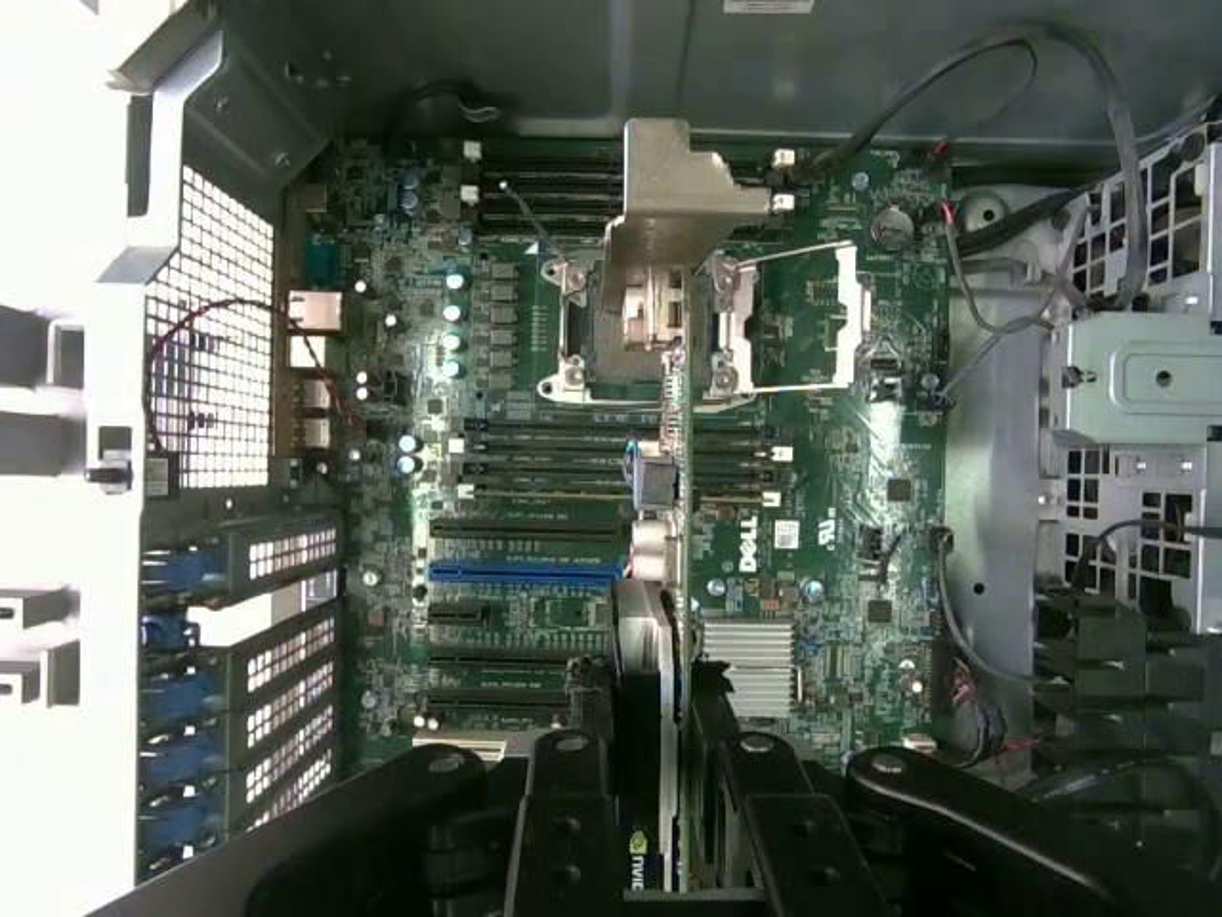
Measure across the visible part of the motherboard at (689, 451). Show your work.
Real size ≈ 28.8 cm
Edge pixels: (335, 456), (942, 449)
Apparent size = √((942 − 335)² + (456 − 449)²) = 607 px
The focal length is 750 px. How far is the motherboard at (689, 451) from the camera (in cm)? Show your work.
Distance = focal length × real size ÷ apparent size = 750 × 28.8 ÷ 607 = 35.6 cm
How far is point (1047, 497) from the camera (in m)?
0.37
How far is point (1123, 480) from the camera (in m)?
0.32
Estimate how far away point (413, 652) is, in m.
0.36
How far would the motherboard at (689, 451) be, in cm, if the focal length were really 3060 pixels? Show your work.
Distance = focal length × real size ÷ apparent size = 3060 × 28.8 ÷ 607 = 145.2 cm
